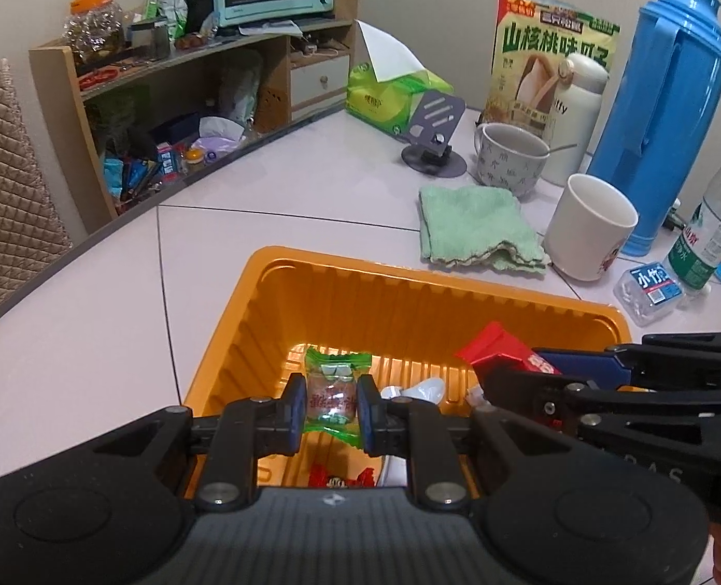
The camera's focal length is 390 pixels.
How far away does the spot at pixel 277,333 sit from the point where this was shot? Round it.
Answer:
10 inches.
Which is farther out, the spot at pixel 320,234 or the spot at pixel 87,82?
Answer:
The spot at pixel 87,82.
Need depth of the spot at pixel 452,195 from the camera. Round it.
Answer:
16 inches.
Out of the spot at pixel 136,140 and the spot at pixel 402,100, which is closer in?
Answer:
The spot at pixel 402,100.
What's the distance from my viewpoint to the spot at pixel 160,523? Round it.
Answer:
2 inches.
distance the spot at pixel 320,234 and the spot at pixel 402,100
Round it.
Answer:
10 inches.
Quick check: how far is the spot at pixel 452,195 from the spot at pixel 277,333? Round it.
Answer:
10 inches.
